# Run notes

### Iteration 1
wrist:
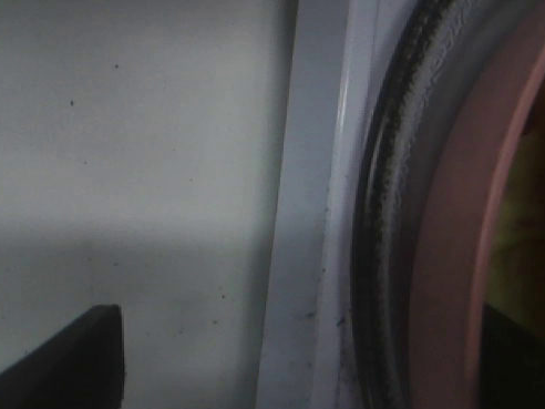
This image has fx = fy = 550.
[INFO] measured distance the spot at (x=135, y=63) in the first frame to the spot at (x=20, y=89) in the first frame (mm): 32
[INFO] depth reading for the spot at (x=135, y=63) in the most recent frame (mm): 163

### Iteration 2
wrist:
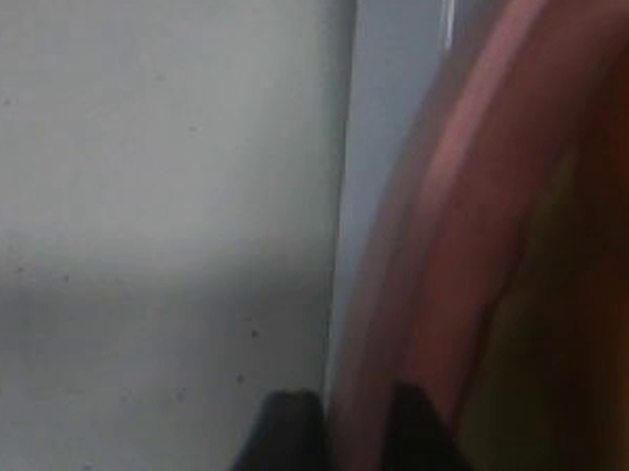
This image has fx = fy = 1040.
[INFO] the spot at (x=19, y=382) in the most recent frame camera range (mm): 176
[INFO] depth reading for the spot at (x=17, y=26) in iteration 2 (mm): 171

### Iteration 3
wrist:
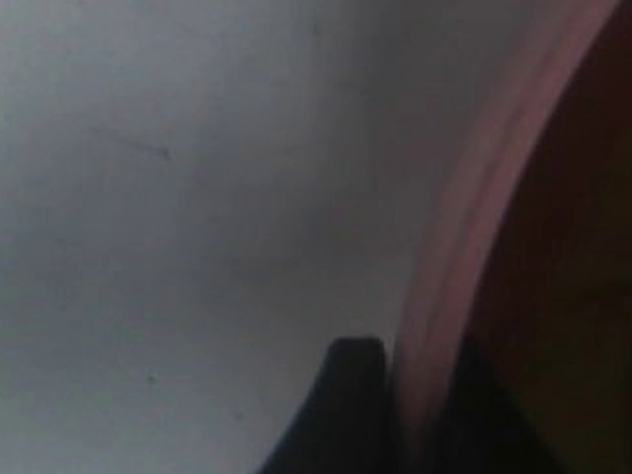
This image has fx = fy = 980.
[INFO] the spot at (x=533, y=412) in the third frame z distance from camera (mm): 144

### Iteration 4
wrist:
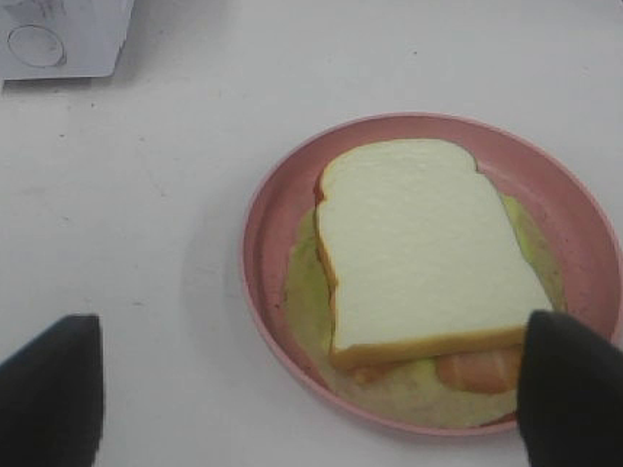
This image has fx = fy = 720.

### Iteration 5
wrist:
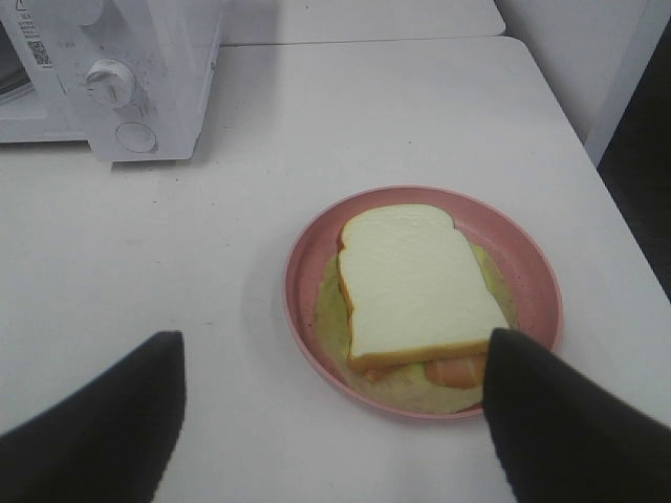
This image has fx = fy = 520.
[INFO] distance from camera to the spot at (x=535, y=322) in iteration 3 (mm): 142
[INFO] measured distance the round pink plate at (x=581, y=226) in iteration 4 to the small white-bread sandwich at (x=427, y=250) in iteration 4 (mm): 111
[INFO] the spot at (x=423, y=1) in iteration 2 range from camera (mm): 158
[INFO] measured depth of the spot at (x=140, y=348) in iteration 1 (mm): 169
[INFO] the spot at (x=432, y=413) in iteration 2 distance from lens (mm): 111
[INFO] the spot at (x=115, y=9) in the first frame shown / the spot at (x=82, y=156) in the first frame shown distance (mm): 43
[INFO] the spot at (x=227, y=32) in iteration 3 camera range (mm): 152
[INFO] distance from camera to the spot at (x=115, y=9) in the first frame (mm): 160
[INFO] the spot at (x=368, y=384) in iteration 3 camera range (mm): 103
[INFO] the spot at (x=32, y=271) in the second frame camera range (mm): 175
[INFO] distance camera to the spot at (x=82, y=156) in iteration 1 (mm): 159
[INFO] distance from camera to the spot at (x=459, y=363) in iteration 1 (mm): 97
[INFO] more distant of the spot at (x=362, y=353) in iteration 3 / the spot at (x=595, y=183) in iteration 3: spot at (x=595, y=183) in iteration 3
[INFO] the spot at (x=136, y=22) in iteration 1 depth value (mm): 163
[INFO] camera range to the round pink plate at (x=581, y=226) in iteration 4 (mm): 427
